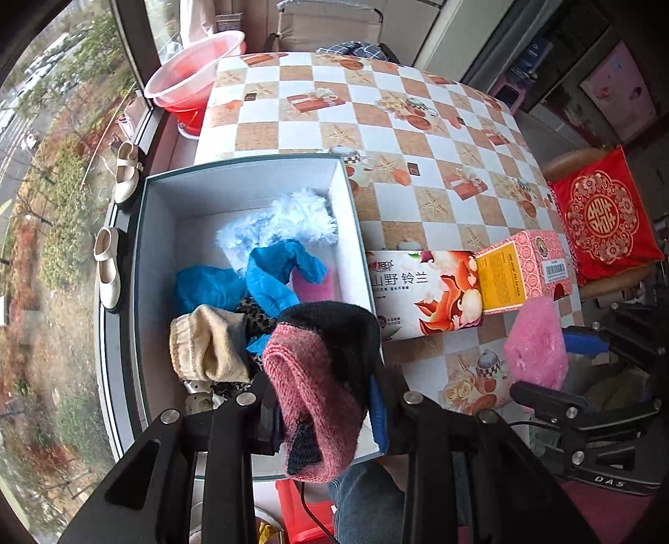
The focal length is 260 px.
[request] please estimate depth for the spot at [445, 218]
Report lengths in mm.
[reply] 358 mm
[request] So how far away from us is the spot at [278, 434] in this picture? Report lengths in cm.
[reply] 7.1 cm
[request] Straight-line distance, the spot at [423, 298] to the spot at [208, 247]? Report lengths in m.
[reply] 0.254 m
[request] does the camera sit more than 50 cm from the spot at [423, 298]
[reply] no
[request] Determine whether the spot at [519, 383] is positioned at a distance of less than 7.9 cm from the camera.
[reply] no
